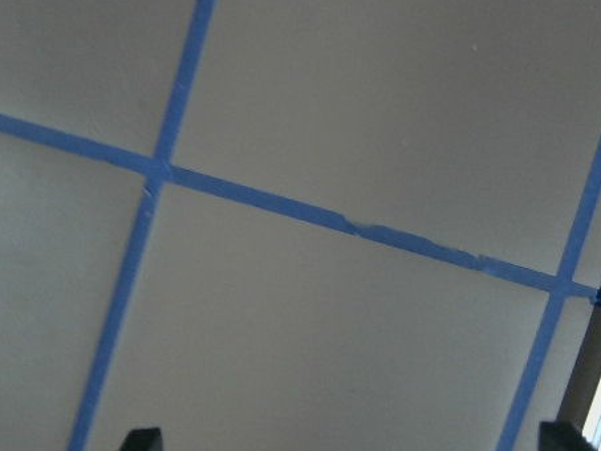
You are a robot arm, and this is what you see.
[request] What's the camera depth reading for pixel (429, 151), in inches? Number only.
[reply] 13.6
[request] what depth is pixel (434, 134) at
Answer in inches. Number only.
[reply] 13.5
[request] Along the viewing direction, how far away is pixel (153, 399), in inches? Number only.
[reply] 14.0
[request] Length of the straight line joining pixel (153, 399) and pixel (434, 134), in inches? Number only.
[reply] 8.7
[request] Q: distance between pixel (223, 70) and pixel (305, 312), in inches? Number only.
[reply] 5.6
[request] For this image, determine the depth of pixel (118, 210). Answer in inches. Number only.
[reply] 13.4
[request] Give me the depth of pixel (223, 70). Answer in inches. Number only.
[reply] 13.2
